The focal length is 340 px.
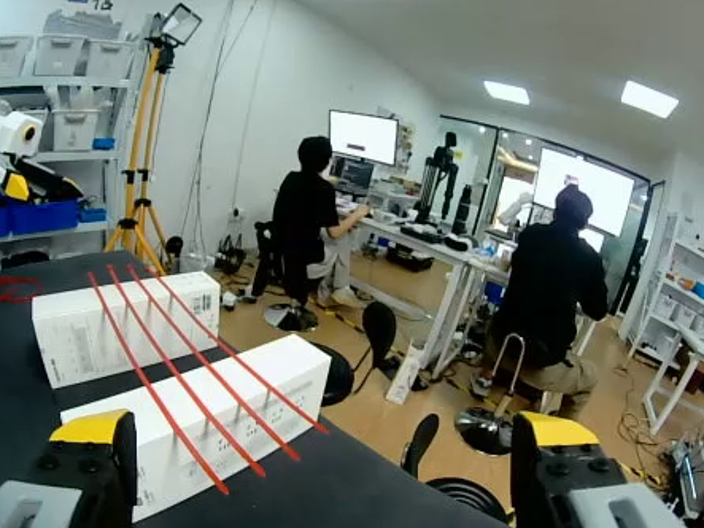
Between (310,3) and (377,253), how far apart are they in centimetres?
307.1

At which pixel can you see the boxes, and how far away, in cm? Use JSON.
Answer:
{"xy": [170, 452], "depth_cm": 21.0}

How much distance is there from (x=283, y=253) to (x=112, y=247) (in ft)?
3.34

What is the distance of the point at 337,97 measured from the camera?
3553 millimetres

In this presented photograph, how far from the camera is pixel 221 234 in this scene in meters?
2.95

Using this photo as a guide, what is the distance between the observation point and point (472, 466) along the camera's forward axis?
1.27 meters

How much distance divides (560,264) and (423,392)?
1048 millimetres

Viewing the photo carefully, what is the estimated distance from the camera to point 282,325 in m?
2.11

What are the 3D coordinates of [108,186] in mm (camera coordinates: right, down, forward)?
(-1684, -559, 1848)

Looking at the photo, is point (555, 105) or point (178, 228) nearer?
point (178, 228)

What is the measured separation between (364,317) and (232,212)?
87.25 inches

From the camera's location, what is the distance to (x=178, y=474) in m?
0.22

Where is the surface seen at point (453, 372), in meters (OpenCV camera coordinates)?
(0.668, 0.697, 2.025)

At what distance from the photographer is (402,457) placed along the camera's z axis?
1.29 m

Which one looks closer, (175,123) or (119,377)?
(119,377)

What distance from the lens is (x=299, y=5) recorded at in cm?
258.6

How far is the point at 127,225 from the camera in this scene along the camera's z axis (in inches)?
62.60
